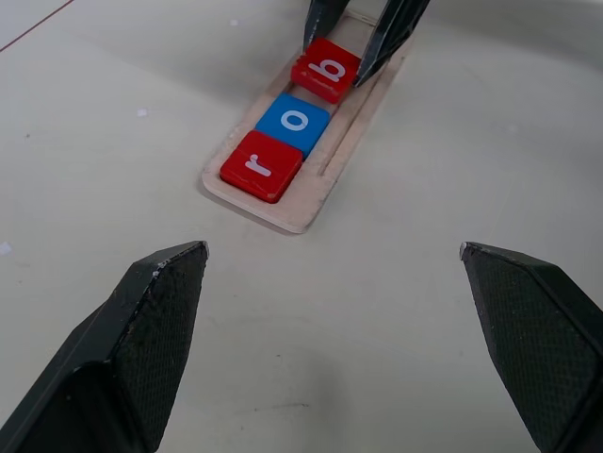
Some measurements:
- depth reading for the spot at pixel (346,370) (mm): 139
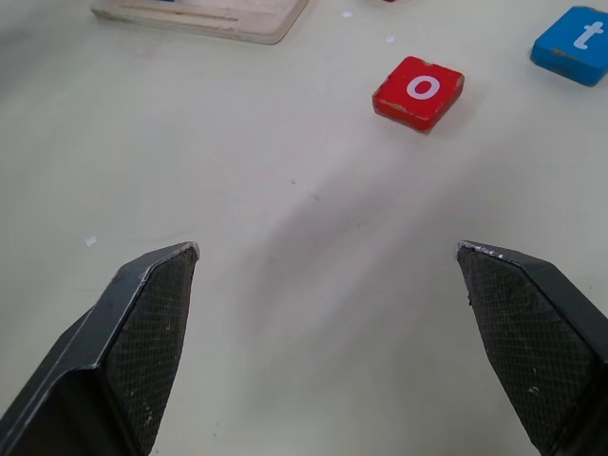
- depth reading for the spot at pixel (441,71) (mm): 165
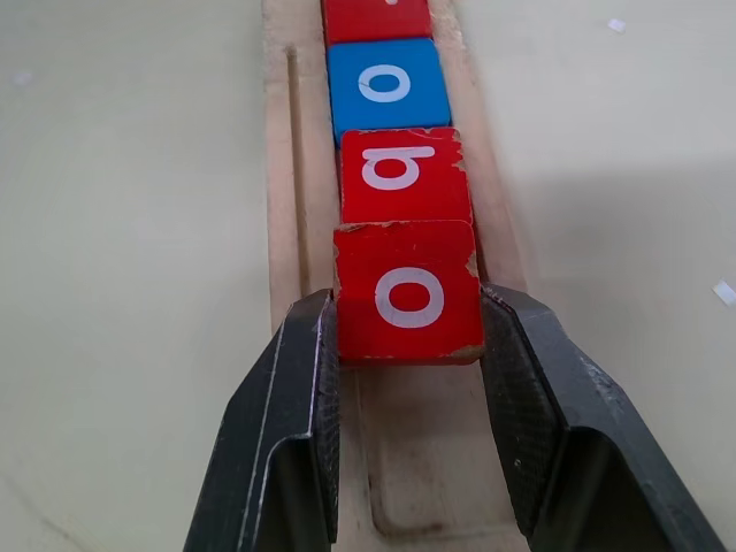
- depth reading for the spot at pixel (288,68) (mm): 133
